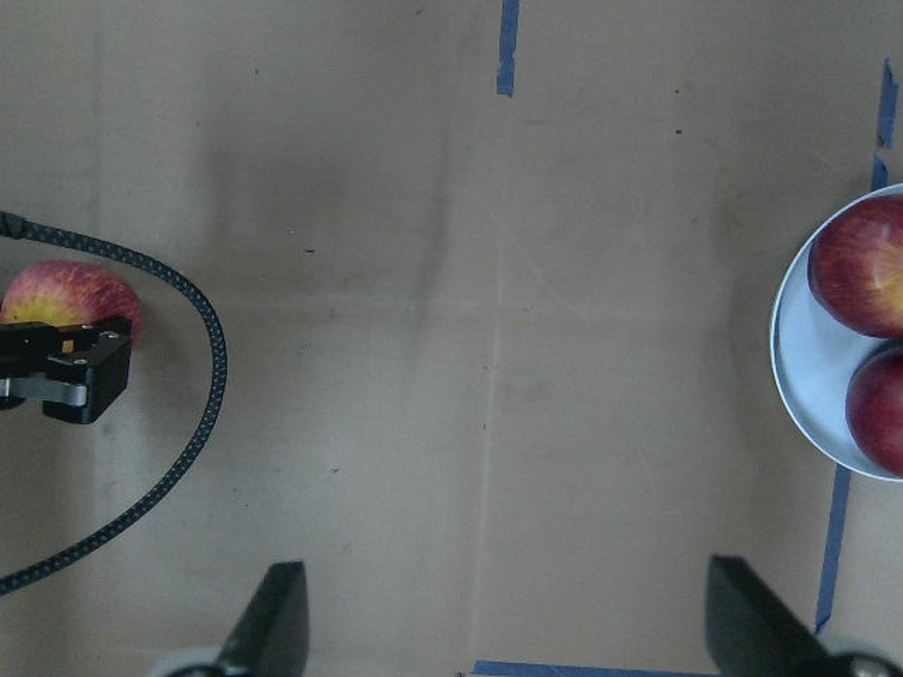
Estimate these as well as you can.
The distance between the lens and the plate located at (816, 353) is 15.7in.
The separation between the fingertips and the dark apple located at (857, 250) measures 11.3in.
Aligning the TCP with the plate requires a shift to the right.
